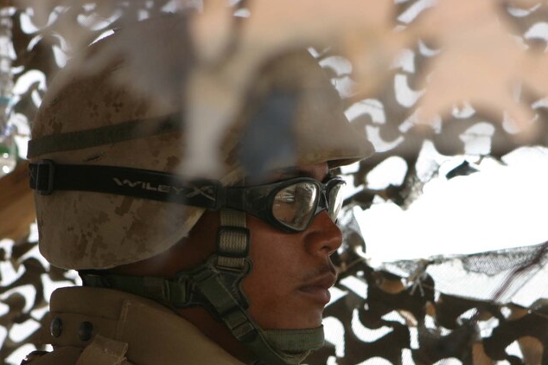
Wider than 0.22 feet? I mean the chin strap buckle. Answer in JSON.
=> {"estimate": false}
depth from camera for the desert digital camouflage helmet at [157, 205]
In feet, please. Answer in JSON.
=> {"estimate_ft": 4.7}
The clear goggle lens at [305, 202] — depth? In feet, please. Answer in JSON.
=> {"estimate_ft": 4.6}
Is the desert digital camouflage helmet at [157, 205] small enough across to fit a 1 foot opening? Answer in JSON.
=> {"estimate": true}
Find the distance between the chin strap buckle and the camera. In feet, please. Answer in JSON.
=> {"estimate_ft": 4.7}
